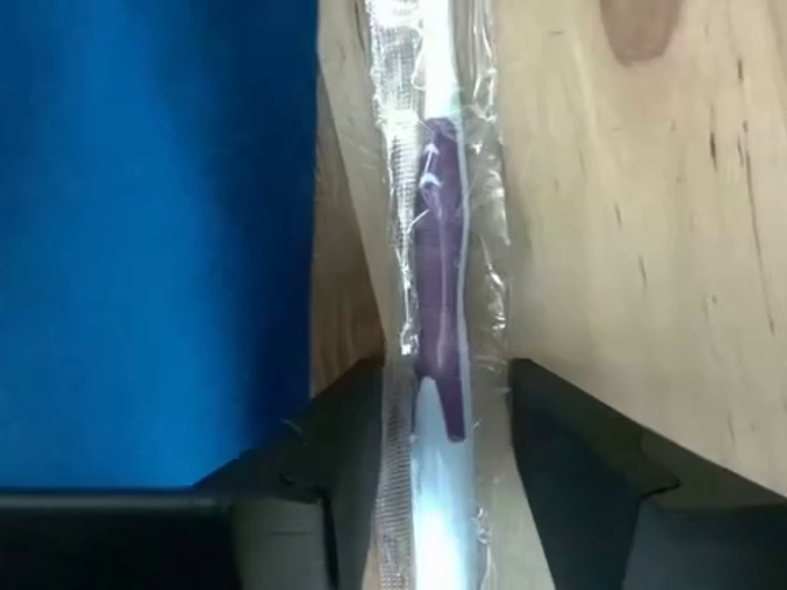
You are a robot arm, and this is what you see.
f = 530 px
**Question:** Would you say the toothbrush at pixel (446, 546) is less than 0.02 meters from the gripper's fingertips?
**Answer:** no

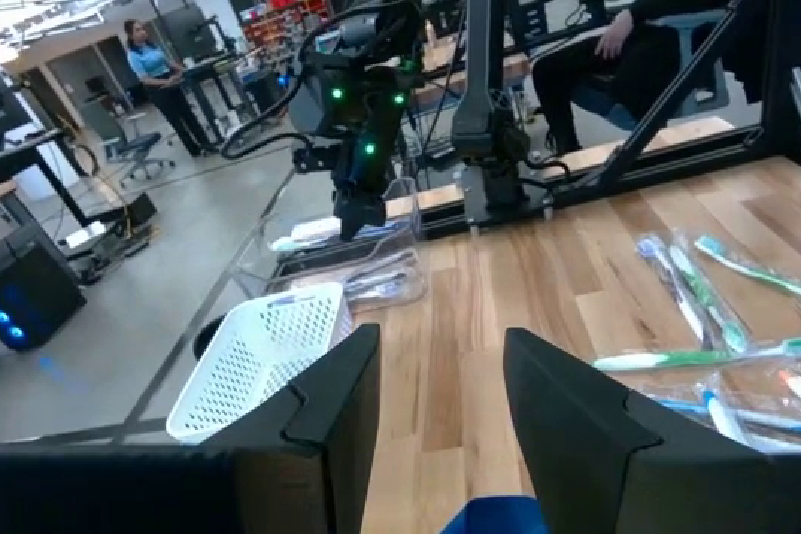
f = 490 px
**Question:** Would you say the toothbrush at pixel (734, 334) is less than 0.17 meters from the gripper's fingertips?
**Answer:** no

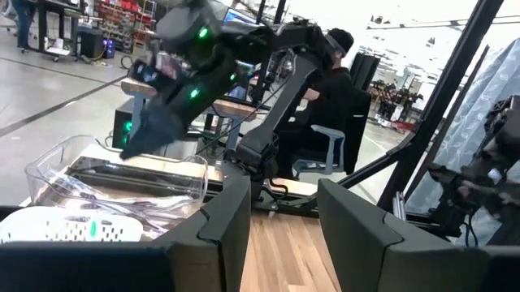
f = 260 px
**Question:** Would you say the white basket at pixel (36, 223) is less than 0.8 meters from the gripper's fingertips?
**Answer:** yes

